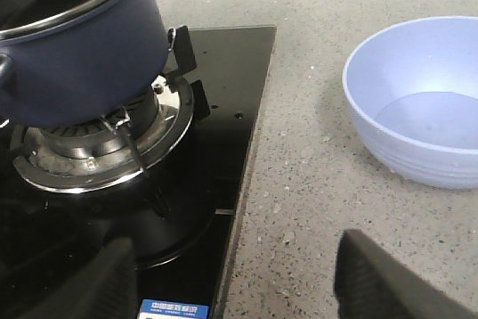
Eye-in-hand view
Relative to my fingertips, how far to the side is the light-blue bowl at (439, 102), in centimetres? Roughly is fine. My estimate is 17 centimetres to the right.
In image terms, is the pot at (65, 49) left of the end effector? yep
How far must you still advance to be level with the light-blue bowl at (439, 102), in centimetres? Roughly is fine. About 26 centimetres.
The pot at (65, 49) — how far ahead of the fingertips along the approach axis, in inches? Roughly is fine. About 8 inches.
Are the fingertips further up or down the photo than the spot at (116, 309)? The fingertips are further up in the photo.
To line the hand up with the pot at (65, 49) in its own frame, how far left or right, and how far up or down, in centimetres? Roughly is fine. It's 11 centimetres to the left and 3 centimetres up.
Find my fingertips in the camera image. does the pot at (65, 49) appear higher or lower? The pot at (65, 49) is higher in the camera image.
